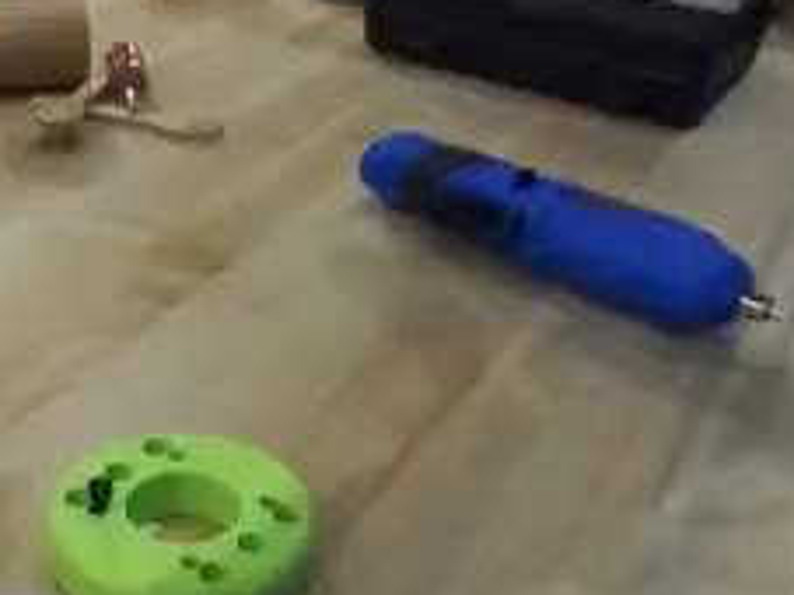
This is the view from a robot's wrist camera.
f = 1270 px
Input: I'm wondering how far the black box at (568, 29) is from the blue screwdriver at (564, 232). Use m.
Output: around 0.253m
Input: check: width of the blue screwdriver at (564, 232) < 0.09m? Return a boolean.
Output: true
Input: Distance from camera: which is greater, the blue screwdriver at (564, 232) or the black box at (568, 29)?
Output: the black box
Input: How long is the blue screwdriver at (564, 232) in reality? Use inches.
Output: around 8.4in
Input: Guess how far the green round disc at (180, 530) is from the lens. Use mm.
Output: around 437mm
